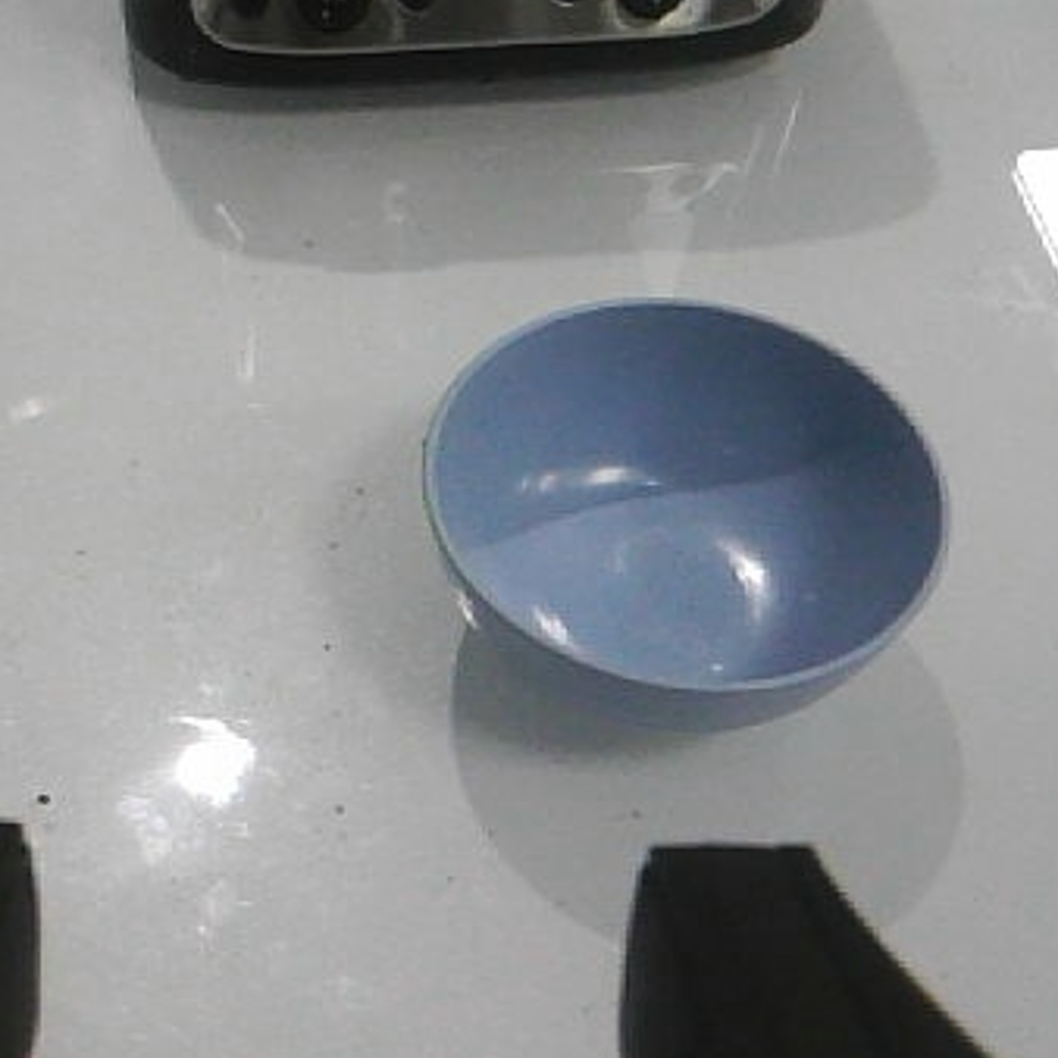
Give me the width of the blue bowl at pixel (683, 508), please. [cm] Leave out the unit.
13

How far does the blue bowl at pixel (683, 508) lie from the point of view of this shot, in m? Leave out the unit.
0.46

